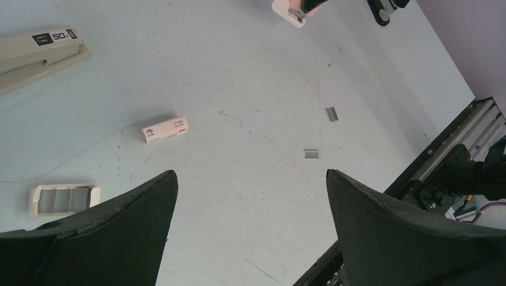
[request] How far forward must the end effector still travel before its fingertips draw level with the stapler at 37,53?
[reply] approx. 172 mm
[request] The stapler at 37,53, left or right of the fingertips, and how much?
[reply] 234 mm left
